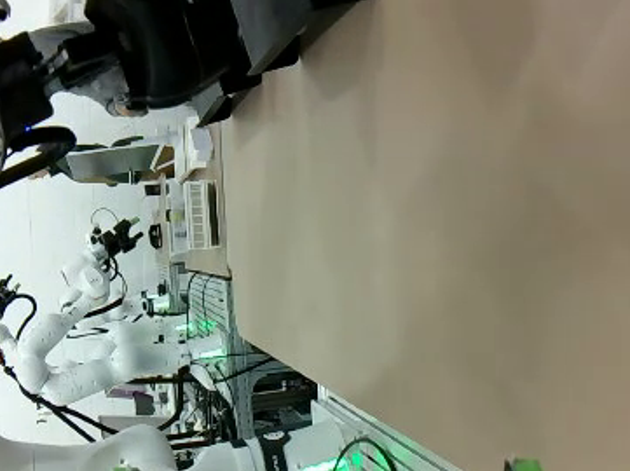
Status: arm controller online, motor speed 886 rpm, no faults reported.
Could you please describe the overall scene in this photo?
The view appears turned on its side, with a broad, mostly bare tan surface filling the right part. On the left are white robot arms with black cables and green lights, along with a desk holding a monitor and a keyboard against a pale wall. Part of a black gripper shows at the top.
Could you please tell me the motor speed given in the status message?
The motor speed is 886 rpm.
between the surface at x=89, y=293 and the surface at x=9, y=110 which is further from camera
The surface at x=89, y=293.
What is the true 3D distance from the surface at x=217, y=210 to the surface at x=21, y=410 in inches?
147.1 inches.
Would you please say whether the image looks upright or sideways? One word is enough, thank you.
Sideways
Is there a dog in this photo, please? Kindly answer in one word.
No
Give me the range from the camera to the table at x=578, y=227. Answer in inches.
12.5 inches.
